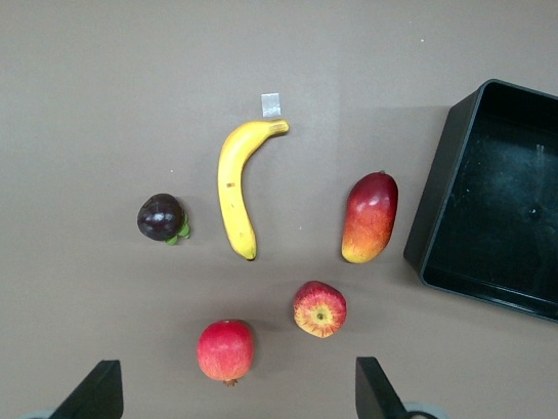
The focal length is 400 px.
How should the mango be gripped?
Grip it gently around its middle so it doesn't bruise or slip.

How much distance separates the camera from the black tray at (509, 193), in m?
Roughly 0.541 meters from the viewpoint.

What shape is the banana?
Long and curved

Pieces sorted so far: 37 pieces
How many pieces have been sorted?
So far, 37 pieces have been sorted.

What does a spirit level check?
Whether a surface is level

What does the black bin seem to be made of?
It seems to be made of plastic.

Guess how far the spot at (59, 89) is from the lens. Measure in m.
Looks like 0.532 meters.

